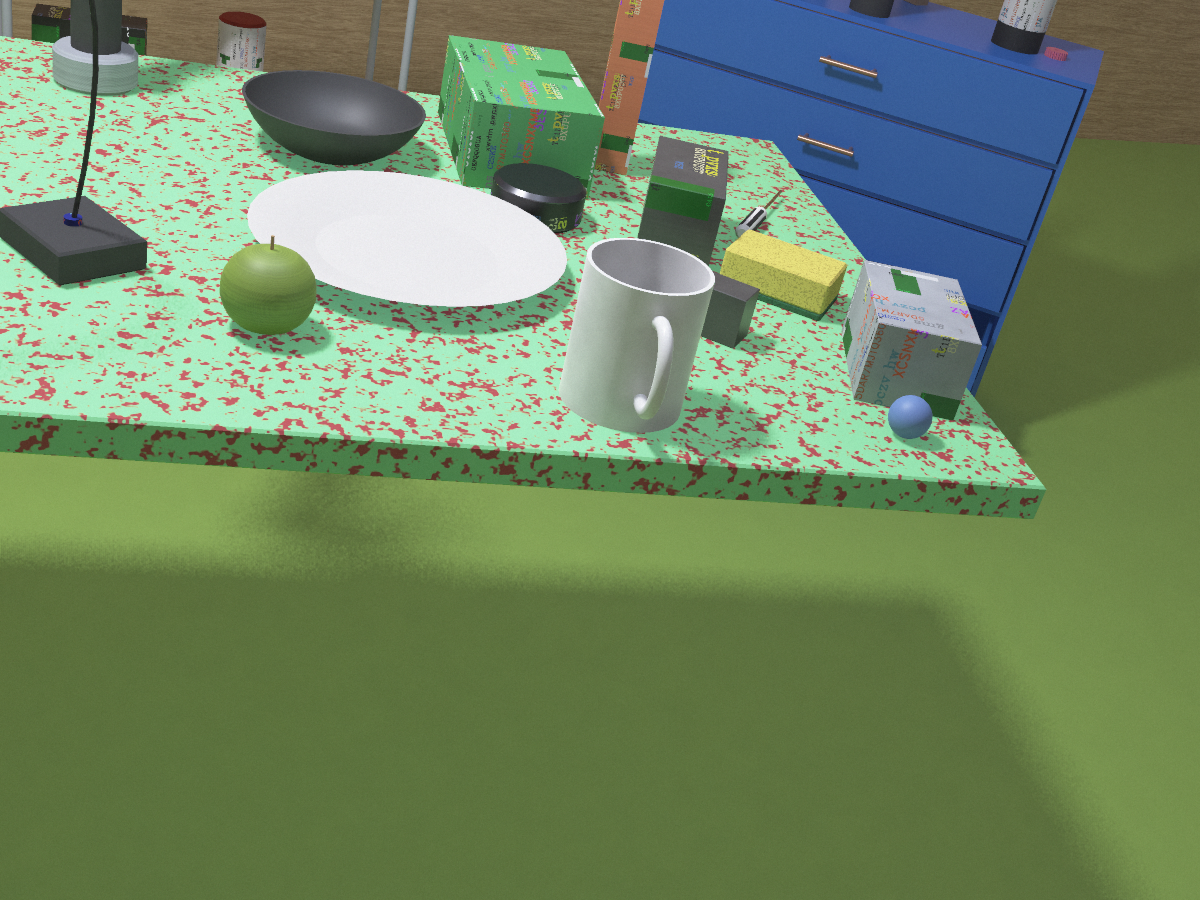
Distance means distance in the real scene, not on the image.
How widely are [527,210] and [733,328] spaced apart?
23.5 cm

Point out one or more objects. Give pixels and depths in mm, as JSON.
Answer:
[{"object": "plate", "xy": [409, 238], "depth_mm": 1159}, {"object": "bowl", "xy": [332, 112], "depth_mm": 1346}]

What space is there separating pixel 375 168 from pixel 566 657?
0.911 metres

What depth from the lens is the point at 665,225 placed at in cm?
121.1

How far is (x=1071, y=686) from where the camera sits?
2.172m

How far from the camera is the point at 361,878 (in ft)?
5.204

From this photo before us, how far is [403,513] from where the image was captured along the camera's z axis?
2.213 m

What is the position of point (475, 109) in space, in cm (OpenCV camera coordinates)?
(-11.2, -30.8, 125.5)

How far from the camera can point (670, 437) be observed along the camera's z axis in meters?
0.969

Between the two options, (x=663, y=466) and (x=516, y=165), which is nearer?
(x=663, y=466)

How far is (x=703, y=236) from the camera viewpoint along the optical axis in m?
1.212

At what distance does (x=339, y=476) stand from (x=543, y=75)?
41.84 inches

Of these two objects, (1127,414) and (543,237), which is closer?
(543,237)

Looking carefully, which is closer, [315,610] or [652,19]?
[652,19]

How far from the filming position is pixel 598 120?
1.286 metres

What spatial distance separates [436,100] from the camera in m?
1.488

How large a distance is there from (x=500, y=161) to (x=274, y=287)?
401mm

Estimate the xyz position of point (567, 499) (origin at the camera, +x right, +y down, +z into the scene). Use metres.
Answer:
(-0.055, 0.083, 2.342)
